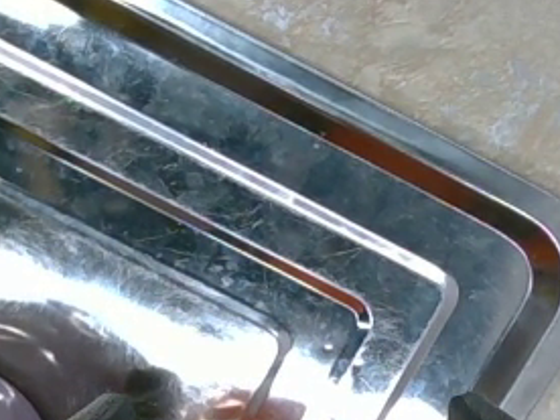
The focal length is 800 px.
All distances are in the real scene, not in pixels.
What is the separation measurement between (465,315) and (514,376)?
2.8 centimetres

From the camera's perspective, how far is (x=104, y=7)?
27.7 centimetres

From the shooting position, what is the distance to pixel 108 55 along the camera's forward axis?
0.925 ft

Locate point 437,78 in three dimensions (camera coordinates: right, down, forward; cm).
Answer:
(5.2, -4.3, 27.2)

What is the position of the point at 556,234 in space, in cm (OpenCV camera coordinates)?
(9.2, 0.8, 26.5)

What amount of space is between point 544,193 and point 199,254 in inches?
4.76

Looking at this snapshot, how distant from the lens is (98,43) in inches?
11.08

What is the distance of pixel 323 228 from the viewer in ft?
0.929

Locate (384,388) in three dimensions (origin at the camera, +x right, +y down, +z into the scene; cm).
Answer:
(3.9, 6.6, 29.0)

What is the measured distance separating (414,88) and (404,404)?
0.114 meters

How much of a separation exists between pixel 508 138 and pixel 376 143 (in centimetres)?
4.5

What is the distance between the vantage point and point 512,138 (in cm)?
27.2

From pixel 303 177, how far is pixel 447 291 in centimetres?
6.5

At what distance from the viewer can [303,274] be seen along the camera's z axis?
0.287 m

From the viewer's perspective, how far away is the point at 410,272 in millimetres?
282

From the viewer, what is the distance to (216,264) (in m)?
0.290

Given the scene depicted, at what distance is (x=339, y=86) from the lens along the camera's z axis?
0.875ft

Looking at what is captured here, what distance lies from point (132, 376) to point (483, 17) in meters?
0.178
